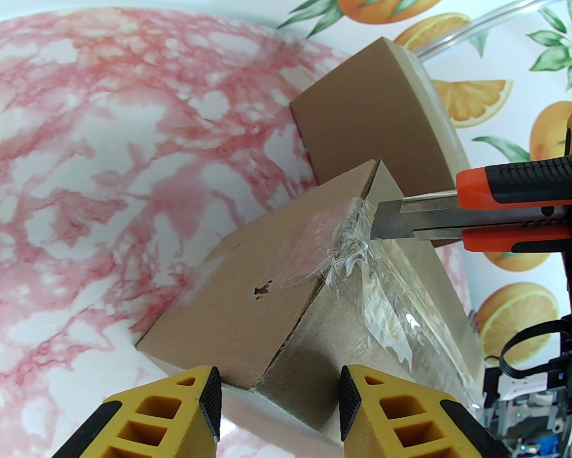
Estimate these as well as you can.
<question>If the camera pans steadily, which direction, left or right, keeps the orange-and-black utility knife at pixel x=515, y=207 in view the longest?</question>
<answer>Right</answer>
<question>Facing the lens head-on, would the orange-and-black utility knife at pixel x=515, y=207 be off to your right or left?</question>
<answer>Left</answer>
